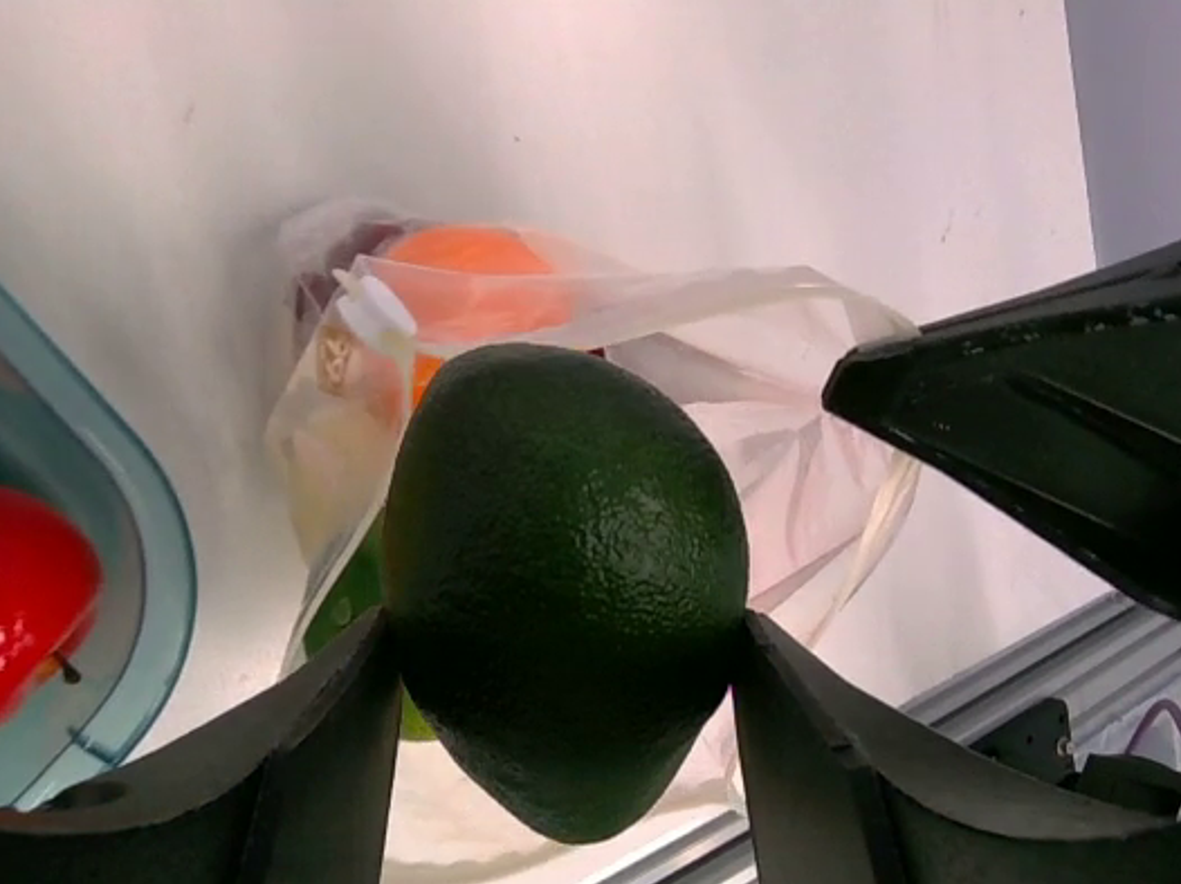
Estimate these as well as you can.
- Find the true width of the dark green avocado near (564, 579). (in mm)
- 54mm
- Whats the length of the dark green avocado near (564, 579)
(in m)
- 0.08m
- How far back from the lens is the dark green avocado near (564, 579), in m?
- 0.12m
